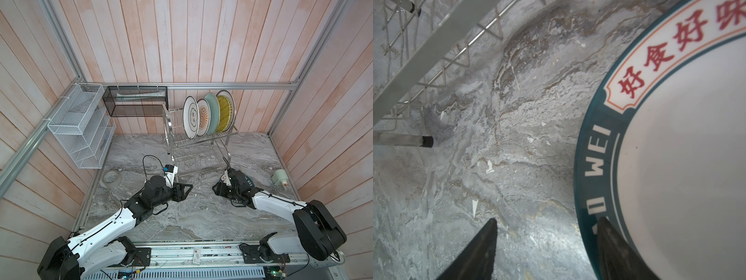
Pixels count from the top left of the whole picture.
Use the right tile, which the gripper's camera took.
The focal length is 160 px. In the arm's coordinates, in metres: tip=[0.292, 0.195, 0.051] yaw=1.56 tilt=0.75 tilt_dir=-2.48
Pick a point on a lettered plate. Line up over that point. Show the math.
Lettered plate: pixel (697, 169)
Spot straight below the gripper: (568, 208)
Gap right in the picture ≈ 0.080 m
Gap up in the picture ≈ 0.032 m
Picture right, in the arm's axes = (cos(yaw), sin(yaw)) = (cos(1.56), sin(1.56)) = (0.011, 1.000)
Picture up, in the arm's axes = (-sin(yaw), cos(yaw)) = (-1.000, 0.011)
Move = gap right · picture right + gap up · picture up = 0.080 · (0.011, 1.000) + 0.032 · (-1.000, 0.011) = (-0.031, 0.080) m
New position = tip + move = (0.292, 0.195) + (-0.031, 0.080) = (0.261, 0.275) m
Length of the move = √((-0.031)² + 0.080²) = 0.086 m
Lined up before the move (within 0.02 m)? 0.086 ≥ 0.02, so no
